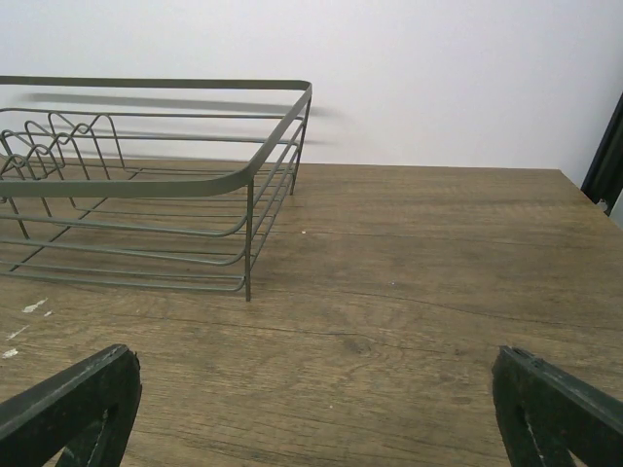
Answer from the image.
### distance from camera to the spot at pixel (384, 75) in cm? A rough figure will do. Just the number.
44

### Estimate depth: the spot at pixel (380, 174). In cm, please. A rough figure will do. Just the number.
47

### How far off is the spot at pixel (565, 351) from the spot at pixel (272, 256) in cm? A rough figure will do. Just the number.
23

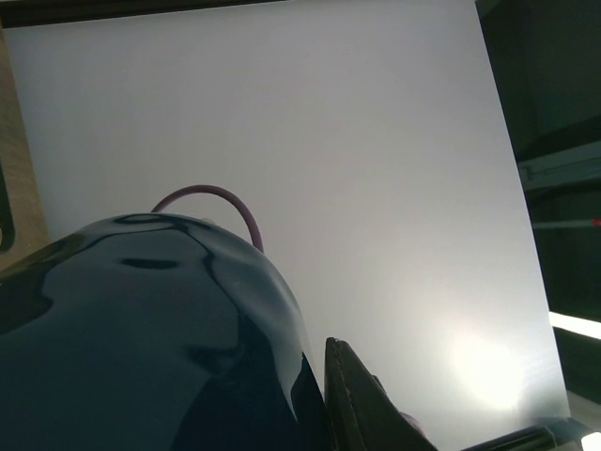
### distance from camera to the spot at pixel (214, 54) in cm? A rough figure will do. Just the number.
71

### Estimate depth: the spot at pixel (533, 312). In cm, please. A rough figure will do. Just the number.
82

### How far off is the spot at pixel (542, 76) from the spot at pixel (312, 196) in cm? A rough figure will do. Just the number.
237

